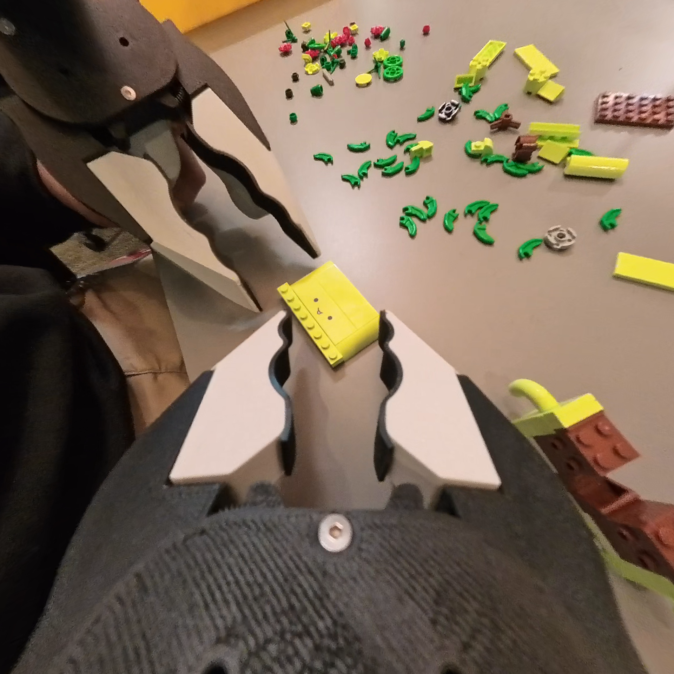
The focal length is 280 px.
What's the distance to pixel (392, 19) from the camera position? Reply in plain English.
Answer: Along the camera's viewing axis, pixel (392, 19) is 315 millimeters out.
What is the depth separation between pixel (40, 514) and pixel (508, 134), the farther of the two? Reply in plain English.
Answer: Seen from the camera, pixel (508, 134) lies further off than pixel (40, 514) by about 89 millimeters.
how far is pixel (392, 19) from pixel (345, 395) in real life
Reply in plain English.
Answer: The distance of pixel (345, 395) from pixel (392, 19) is about 421 millimeters.
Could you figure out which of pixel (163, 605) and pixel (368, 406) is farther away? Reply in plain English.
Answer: Of pixel (163, 605) and pixel (368, 406), the one sitting further away is pixel (368, 406).
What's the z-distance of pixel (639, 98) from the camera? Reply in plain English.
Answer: Looking through the camera, pixel (639, 98) is about 213 millimeters away.
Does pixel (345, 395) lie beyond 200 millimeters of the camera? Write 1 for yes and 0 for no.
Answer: 0
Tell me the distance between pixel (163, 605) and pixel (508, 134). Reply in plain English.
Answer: The straight-line distance between pixel (163, 605) and pixel (508, 134) is 313 millimeters.
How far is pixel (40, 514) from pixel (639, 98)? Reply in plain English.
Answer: The real-world distance between pixel (40, 514) and pixel (639, 98) is approximately 459 millimeters.
